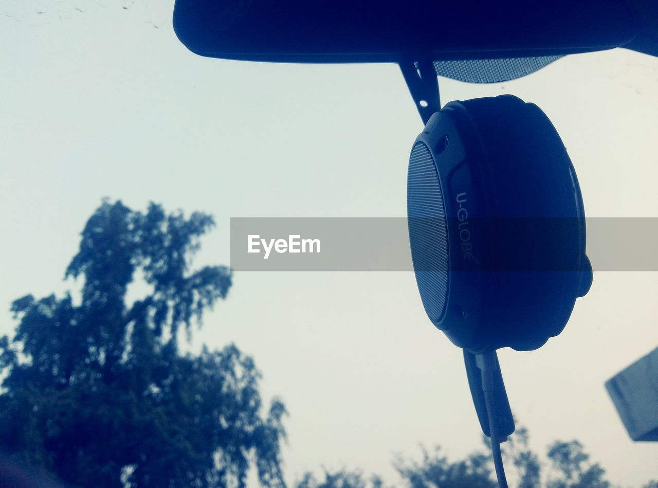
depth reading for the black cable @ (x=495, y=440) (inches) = 9.8
